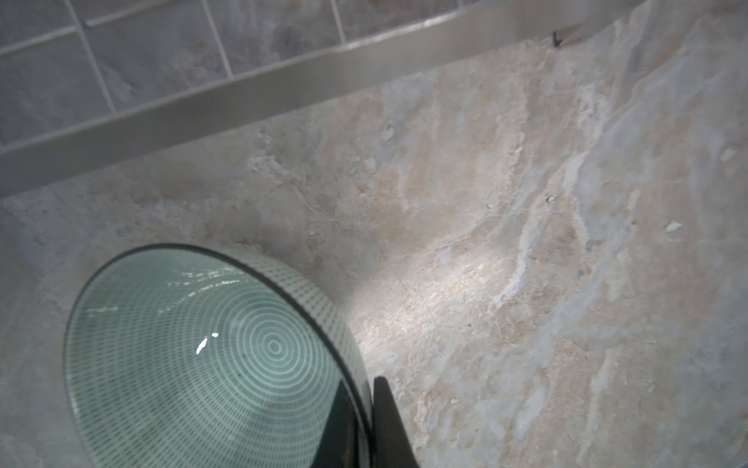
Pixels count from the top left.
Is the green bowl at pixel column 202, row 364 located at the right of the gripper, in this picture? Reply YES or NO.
NO
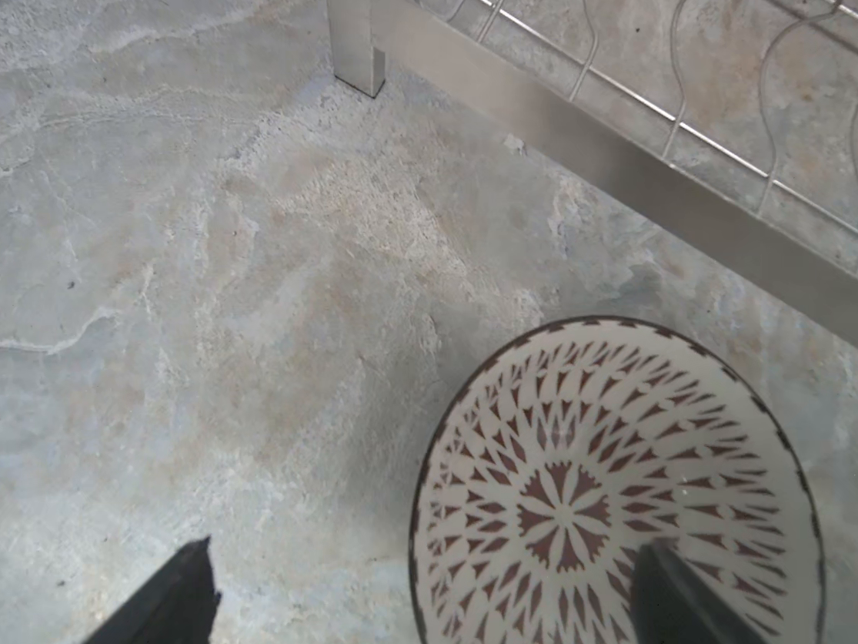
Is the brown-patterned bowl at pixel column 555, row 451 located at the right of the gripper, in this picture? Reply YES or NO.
YES
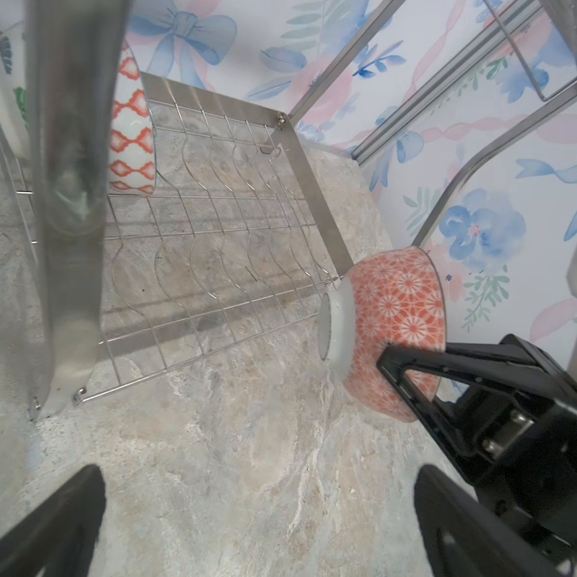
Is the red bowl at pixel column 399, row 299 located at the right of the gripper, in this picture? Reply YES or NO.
YES
